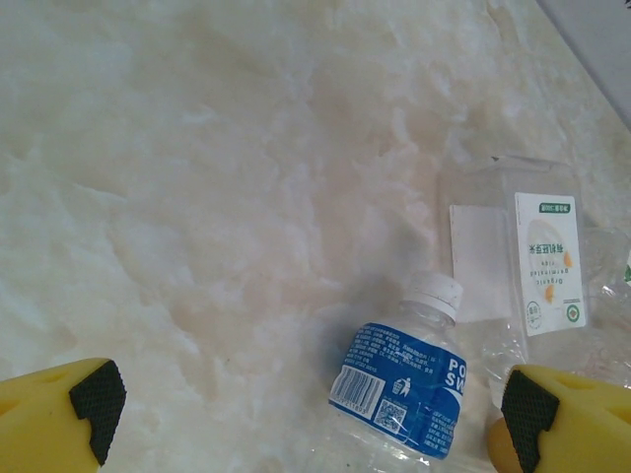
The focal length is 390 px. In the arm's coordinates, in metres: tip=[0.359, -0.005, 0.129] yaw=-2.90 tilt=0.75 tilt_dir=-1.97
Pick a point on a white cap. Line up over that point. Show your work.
White cap: pixel (435, 290)
Going straight down, the gripper lands at: (200, 332)
Gap right in the image ≈ 0.114 m
Gap up in the image ≈ 0.021 m
Image right, in the arm's axes = (cos(yaw), sin(yaw)) = (cos(-2.90), sin(-2.90)) = (-0.971, -0.239)
Image up, in the arm's axes = (-sin(yaw), cos(yaw)) = (0.239, -0.971)
Move = gap right · image right + gap up · image up = 0.114 · (-0.971, -0.239) + 0.021 · (0.239, -0.971) = (-0.106, -0.048) m
Goal = tip + move = (0.359, -0.005) + (-0.106, -0.048) = (0.253, -0.053) m
Length of the move = √((-0.106)² + (-0.048)²) = 0.116 m
Lined up before moving (within 0.02 m)? 0.116 ≥ 0.02, so no
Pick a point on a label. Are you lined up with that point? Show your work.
Label: pixel (399, 383)
Going straight down, the gripper lands at: (200, 332)
Gap right in the image ≈ 0.078 m
Gap up in the image ≈ -0.021 m
Image right, in the arm's axes = (cos(yaw), sin(yaw)) = (cos(-2.90), sin(-2.90)) = (-0.971, -0.239)
Image up, in the arm's axes = (-sin(yaw), cos(yaw)) = (0.239, -0.971)
Move = gap right · image right + gap up · image up = 0.078 · (-0.971, -0.239) + (-0.021) · (0.239, -0.971) = (-0.081, 0.002) m
Goal = tip + move = (0.359, -0.005) + (-0.081, 0.002) = (0.278, -0.003) m
Length of the move = √((-0.081)² + 0.002²) = 0.081 m
Lined up (within 0.02 m)? 0.081 ≥ 0.02, so no
